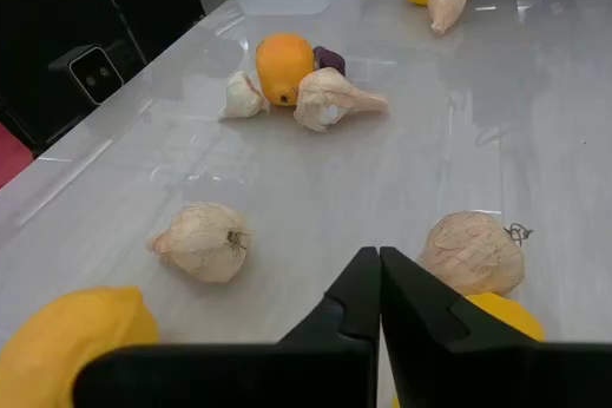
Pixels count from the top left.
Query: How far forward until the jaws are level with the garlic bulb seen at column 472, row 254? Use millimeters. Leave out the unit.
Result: 40
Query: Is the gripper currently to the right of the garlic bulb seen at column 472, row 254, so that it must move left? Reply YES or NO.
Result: NO
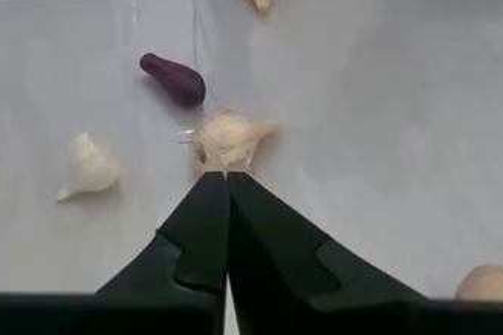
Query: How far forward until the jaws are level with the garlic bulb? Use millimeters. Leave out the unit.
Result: 163
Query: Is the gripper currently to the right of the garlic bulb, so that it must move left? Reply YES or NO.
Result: NO
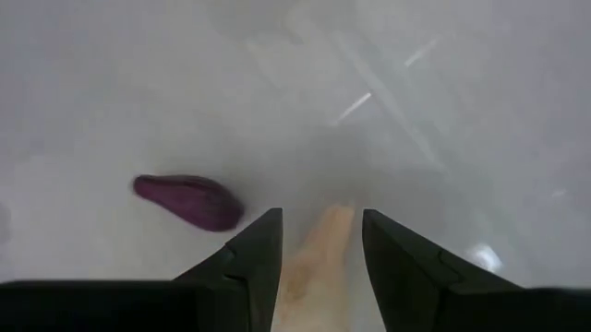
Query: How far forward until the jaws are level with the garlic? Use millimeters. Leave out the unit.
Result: 34
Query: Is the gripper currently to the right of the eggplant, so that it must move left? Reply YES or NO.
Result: YES
